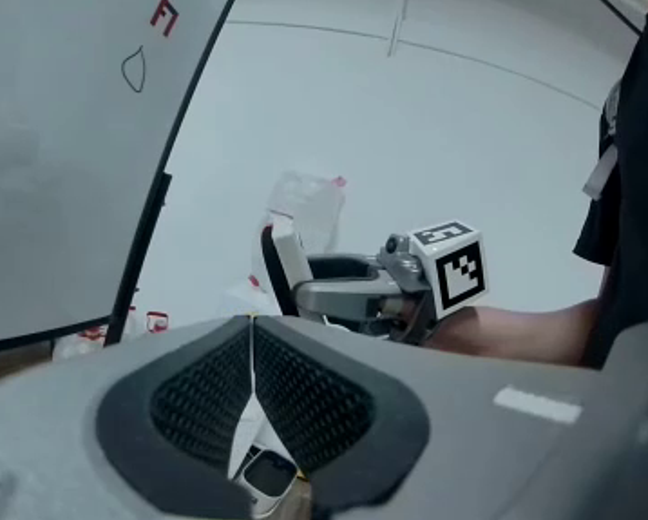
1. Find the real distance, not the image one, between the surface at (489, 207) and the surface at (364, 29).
1166 millimetres.
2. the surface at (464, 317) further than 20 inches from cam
No.
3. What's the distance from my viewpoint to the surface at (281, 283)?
264 millimetres.
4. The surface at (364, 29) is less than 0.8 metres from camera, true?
No.
